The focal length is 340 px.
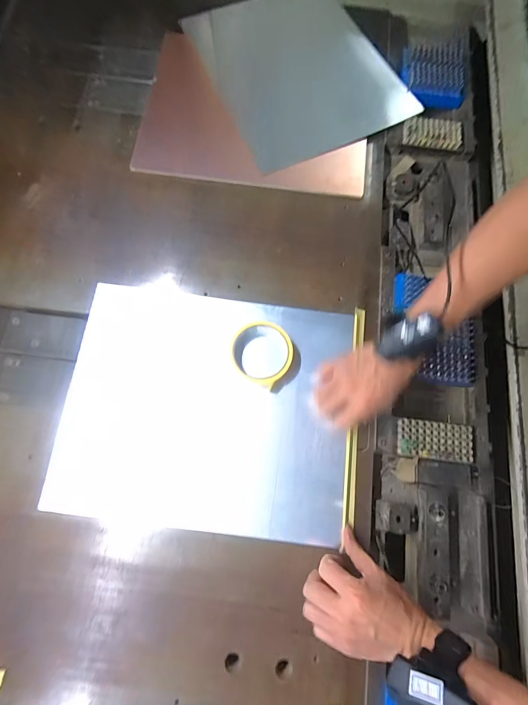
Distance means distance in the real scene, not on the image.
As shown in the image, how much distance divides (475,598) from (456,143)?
0.726m

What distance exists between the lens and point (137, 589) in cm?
43.1

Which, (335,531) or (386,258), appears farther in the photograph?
(386,258)

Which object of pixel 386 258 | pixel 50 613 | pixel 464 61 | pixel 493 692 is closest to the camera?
pixel 493 692

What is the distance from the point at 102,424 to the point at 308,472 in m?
0.297

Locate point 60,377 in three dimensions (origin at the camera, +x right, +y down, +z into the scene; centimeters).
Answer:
(-29.6, 3.6, 49.1)

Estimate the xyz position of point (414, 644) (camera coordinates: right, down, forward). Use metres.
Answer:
(0.155, 0.301, 0.348)

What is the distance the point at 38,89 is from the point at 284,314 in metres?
0.626

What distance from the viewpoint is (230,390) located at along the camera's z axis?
0.504 metres

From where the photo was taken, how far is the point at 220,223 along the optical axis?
21.73 inches

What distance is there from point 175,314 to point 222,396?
147 mm

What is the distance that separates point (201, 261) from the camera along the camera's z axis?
53.5 cm

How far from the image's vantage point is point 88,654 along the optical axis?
41.3 cm

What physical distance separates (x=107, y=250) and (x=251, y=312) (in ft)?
0.830

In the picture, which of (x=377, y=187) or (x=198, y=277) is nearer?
(x=198, y=277)

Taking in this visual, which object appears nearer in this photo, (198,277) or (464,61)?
(198,277)

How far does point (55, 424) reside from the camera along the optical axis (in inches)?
18.65

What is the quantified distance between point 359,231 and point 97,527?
58.3 centimetres

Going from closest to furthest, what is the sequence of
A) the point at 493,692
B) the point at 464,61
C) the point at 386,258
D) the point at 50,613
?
the point at 493,692
the point at 50,613
the point at 386,258
the point at 464,61

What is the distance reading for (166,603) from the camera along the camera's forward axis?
1.415 feet

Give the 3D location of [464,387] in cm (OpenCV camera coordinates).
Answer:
(30.1, 5.2, 50.7)

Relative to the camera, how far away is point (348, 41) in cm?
75.8

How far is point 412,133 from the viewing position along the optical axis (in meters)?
0.600
